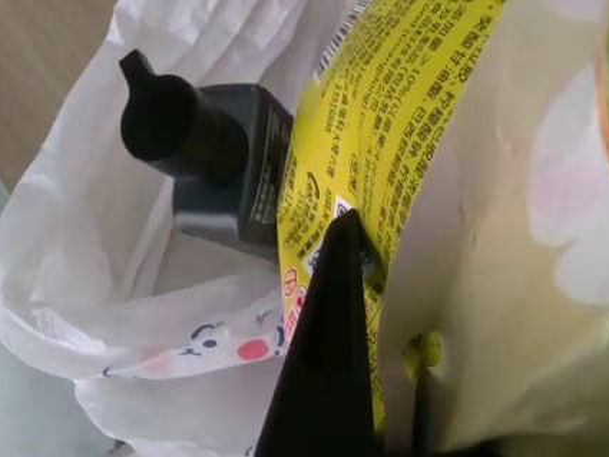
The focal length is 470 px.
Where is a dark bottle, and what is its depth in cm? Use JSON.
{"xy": [209, 133], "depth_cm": 16.8}
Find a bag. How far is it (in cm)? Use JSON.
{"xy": [70, 260], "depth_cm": 27.6}
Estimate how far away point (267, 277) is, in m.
0.24
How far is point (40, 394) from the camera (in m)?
1.20
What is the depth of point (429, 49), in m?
0.10
